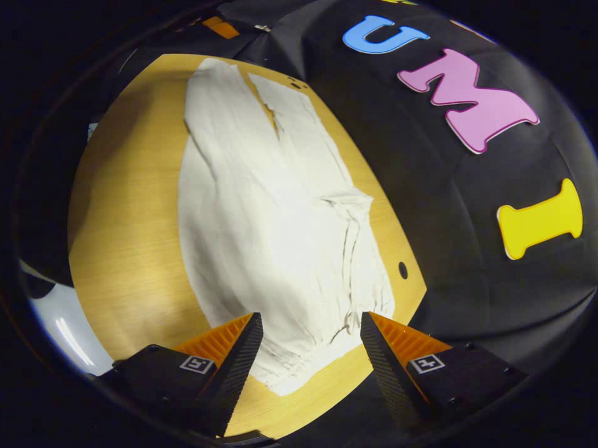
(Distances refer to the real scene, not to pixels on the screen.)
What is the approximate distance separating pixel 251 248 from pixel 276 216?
72 mm

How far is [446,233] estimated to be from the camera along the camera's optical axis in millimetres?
472

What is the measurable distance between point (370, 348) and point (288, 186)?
0.301 m

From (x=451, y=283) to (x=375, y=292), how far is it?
357mm

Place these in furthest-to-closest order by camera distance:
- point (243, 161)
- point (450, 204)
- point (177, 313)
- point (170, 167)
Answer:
point (450, 204) > point (243, 161) > point (170, 167) > point (177, 313)

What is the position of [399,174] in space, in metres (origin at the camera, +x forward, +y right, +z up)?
(0.560, 0.317, 0.182)

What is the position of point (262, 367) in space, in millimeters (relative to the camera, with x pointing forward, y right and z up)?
(167, -45, -182)

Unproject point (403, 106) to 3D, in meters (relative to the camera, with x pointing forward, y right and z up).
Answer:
(0.446, 0.310, 0.411)

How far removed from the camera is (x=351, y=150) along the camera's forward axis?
618 millimetres

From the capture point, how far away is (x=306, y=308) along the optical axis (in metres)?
0.245

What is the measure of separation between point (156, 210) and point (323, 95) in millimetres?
835

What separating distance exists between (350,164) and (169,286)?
567mm

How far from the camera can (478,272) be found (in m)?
0.388

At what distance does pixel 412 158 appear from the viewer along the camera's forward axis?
0.503 m

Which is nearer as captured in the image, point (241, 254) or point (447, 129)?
point (241, 254)

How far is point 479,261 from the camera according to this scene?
38.3 cm

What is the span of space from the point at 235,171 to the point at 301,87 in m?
0.704

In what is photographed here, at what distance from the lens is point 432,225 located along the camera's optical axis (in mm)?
509

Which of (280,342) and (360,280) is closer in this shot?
(280,342)

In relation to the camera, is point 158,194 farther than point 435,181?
No

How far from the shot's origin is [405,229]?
60.3 cm

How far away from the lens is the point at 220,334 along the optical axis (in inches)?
4.03

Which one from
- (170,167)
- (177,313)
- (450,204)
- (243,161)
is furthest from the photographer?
(450,204)
